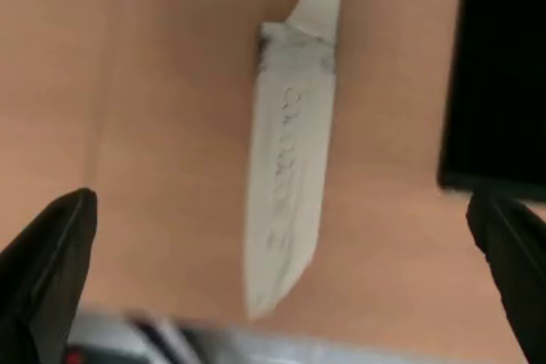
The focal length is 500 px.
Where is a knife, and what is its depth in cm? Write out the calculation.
Pixel: (298, 44)
Opposite edges: (254, 123), (330, 132)
Size in pixels = √((330 - 254)² + (132 - 123)²) = 77 px
True size ≈ 4.2 cm
Distance = focal length · true size / size in pixels = 500 · 4.2 / 77 = 27.3 cm
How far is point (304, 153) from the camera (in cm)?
27.5
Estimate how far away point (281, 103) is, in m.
0.273
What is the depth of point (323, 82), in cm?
27.5
